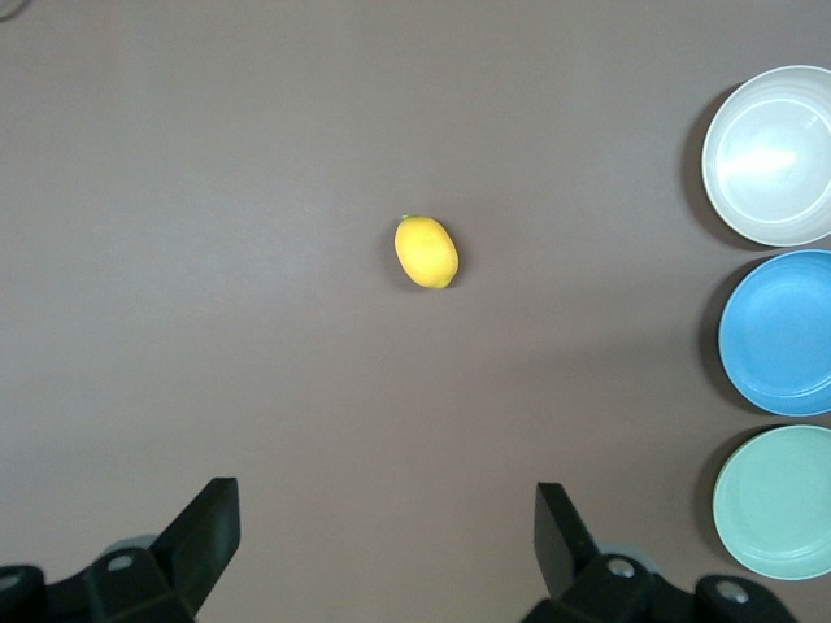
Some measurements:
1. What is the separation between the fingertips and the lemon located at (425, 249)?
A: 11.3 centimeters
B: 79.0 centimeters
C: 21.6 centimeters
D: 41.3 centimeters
D
